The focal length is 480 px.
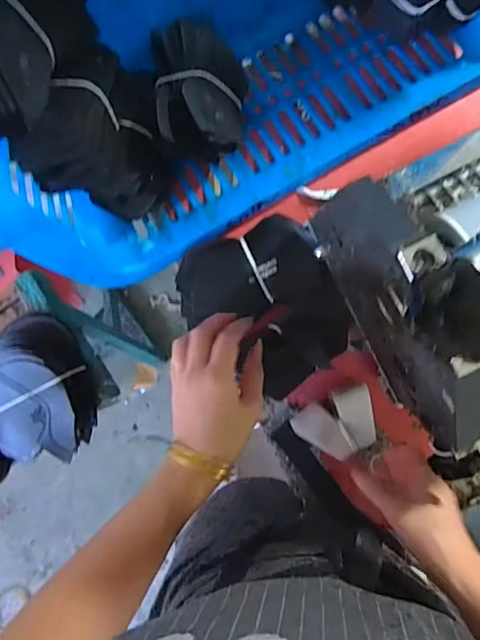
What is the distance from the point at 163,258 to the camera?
497 mm

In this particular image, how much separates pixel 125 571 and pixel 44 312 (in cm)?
50.0

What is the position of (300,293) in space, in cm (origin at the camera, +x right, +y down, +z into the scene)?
(6.3, -2.8, 49.5)

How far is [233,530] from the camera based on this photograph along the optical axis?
1.760ft

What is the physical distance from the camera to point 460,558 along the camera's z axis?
36.3 cm

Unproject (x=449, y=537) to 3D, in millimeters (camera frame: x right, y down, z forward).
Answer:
(163, 168, 372)

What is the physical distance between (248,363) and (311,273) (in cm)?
12.2

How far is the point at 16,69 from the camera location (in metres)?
0.35

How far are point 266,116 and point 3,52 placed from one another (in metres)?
0.25

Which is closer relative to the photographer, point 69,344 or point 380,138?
point 380,138

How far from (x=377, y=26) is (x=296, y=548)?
1.744 feet

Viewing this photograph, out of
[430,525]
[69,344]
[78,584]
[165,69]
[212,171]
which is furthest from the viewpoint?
[69,344]

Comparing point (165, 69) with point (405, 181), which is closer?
point (405, 181)

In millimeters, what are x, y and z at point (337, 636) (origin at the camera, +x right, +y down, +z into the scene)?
(52, 165, 255)

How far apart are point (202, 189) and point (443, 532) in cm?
38.2

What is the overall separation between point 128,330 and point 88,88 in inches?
35.26

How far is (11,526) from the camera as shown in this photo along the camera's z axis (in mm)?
1344

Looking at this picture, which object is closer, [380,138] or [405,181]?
[405,181]

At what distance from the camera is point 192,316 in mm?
485

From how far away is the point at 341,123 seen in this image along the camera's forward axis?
483mm

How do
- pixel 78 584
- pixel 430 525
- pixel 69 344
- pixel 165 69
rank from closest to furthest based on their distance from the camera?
pixel 78 584 < pixel 430 525 < pixel 165 69 < pixel 69 344

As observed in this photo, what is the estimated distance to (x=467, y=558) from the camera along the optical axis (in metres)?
0.36

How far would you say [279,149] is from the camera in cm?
49.4
